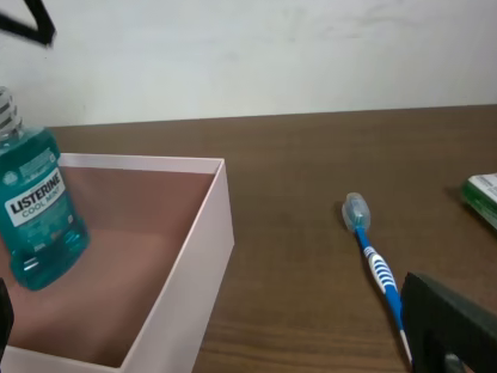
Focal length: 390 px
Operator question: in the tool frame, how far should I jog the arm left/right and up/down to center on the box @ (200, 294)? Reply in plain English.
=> It's 0.1in to the right and 5.1in down.
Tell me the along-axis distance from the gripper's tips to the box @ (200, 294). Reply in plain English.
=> Estimated 5.3in.
